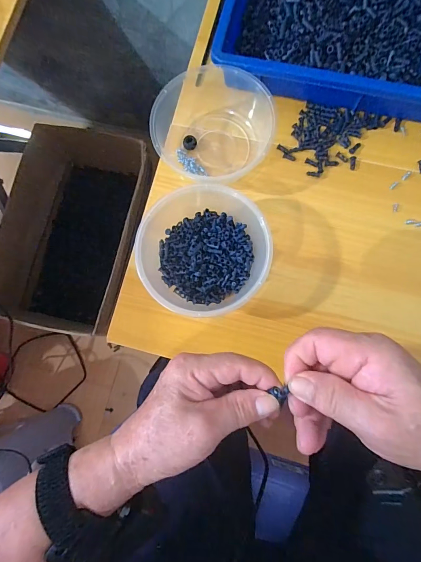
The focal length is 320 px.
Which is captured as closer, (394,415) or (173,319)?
(394,415)

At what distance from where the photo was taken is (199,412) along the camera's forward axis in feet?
0.721

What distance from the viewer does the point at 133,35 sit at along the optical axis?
2.187 ft

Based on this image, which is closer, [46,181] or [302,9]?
[302,9]

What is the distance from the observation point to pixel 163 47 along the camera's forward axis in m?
0.672

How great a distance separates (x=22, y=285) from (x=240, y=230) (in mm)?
736

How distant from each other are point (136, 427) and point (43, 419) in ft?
2.490

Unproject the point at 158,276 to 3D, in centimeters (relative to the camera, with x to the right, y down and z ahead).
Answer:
(-6.1, -0.5, 37.9)

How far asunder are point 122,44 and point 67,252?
563 mm

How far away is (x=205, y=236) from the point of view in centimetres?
38.0

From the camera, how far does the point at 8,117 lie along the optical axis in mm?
1068

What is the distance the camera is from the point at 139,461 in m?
0.218

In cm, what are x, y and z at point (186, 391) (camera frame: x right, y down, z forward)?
(-1.7, 7.8, 22.5)

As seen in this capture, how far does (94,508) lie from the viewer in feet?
0.701

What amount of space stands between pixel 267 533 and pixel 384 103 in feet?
1.816

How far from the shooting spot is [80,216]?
3.202 feet

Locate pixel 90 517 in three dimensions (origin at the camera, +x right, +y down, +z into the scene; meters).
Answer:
(-0.081, 0.159, 0.217)

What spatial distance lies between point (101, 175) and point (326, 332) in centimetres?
93.0

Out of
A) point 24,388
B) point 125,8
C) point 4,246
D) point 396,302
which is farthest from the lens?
point 24,388

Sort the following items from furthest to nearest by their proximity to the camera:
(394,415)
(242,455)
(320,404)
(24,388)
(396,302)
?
(24,388), (242,455), (396,302), (320,404), (394,415)

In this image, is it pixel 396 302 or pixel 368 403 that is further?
pixel 396 302

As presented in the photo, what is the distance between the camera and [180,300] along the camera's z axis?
378mm

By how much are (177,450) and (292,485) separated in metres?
0.312
